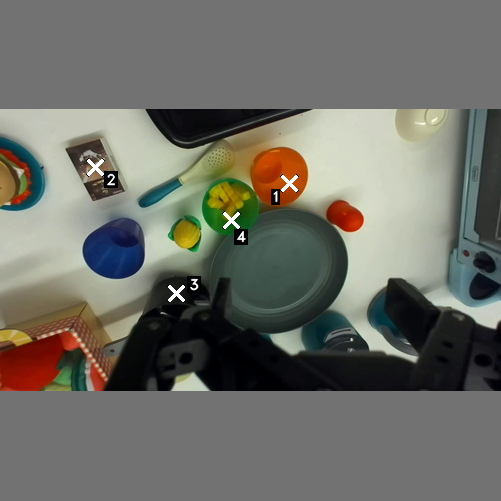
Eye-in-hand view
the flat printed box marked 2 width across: 2.1 inches
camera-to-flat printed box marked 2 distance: 15.4 inches
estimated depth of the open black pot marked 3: 17.4 inches
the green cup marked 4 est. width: 3.1 inches
